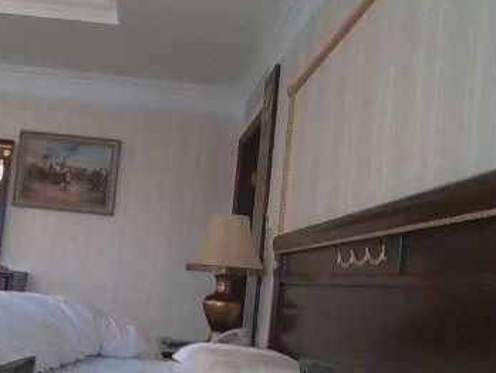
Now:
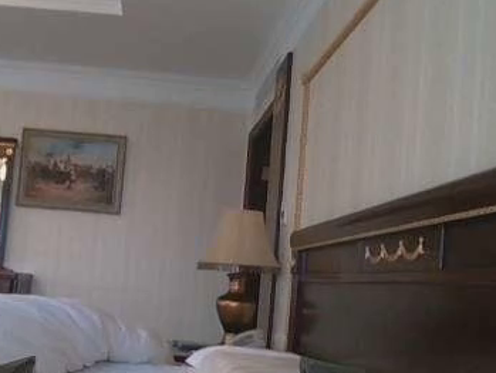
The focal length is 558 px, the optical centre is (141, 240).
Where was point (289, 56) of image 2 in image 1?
[277, 67]
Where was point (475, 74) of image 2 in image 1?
[432, 100]
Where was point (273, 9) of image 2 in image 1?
[263, 22]
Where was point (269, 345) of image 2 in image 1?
[252, 343]
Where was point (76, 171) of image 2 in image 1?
[71, 173]
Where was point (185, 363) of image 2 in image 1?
[172, 359]
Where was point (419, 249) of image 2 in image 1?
[382, 256]
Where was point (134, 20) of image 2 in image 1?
[130, 30]
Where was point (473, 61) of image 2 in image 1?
[431, 88]
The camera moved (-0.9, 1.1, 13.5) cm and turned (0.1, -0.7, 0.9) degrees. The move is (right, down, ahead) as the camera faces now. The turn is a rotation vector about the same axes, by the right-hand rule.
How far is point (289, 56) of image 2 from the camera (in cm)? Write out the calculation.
Match in image 1: (277, 67)
Lens distortion: small
Without the rotation = (277, 67) rotated by (-0.1, 0.7, -0.9) degrees = (281, 65)
Disparity in y = 65 - 56 = 9 px, too small to triangulate
Depth by eye ≈ 302.7 cm
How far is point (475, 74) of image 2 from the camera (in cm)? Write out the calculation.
Match in image 1: (432, 100)
Lens distortion: too large to triangulate
Depth by eye ≈ 121.4 cm
